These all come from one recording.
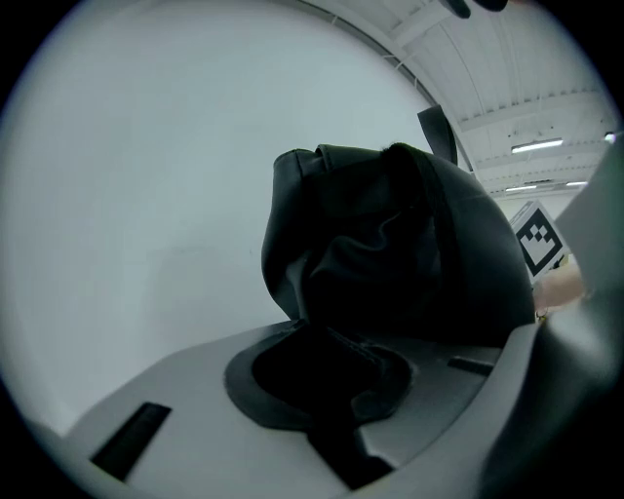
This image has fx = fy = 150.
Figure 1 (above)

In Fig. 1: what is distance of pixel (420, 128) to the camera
70.8 cm
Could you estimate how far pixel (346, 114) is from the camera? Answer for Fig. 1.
39.1 cm
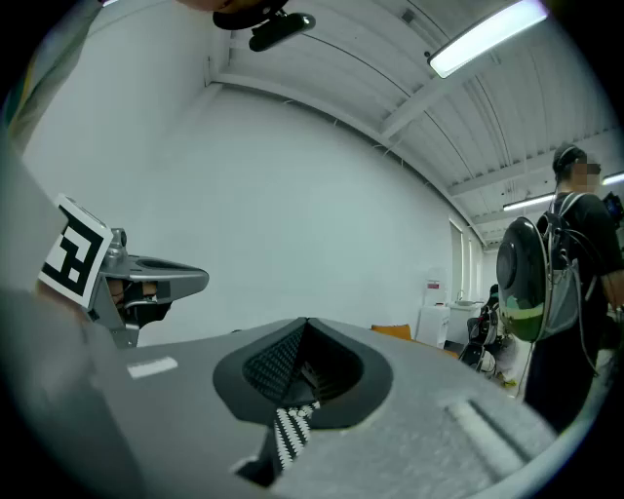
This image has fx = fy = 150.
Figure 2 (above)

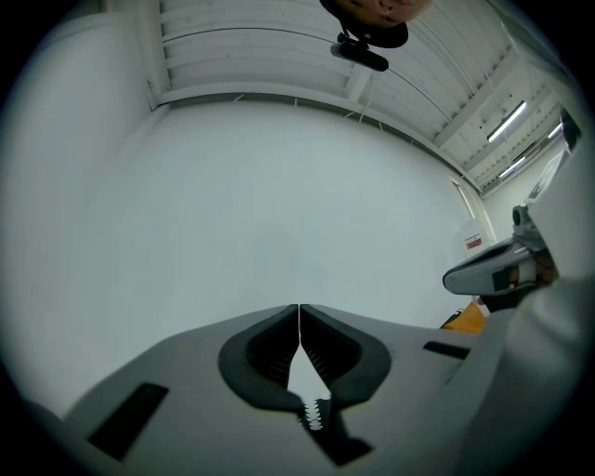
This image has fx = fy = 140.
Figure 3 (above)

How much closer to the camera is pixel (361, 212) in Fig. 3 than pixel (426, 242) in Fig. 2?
90.2 cm
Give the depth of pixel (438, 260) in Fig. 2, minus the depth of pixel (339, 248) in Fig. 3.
108.9 cm
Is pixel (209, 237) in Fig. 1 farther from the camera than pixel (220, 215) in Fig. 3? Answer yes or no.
No
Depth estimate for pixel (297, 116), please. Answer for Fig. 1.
31.6 cm
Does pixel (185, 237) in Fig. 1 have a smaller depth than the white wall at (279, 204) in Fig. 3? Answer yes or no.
Yes
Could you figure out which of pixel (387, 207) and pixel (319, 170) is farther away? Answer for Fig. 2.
Pixel (387, 207)
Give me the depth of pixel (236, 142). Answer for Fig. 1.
26.5 cm
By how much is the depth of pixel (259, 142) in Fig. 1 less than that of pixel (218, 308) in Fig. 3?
11.8 cm
